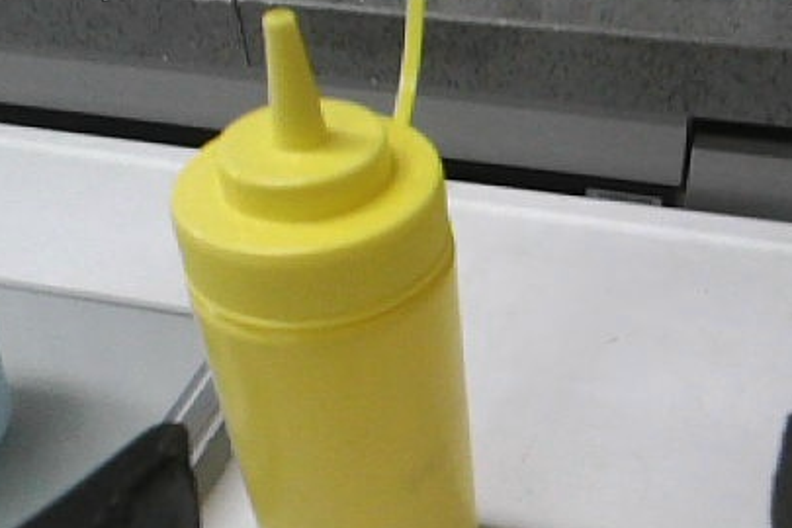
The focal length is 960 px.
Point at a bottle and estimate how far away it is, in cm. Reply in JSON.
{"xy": [309, 212], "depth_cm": 19.7}
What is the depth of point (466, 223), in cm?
47.4
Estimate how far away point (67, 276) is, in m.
0.454
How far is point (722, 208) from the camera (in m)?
0.480
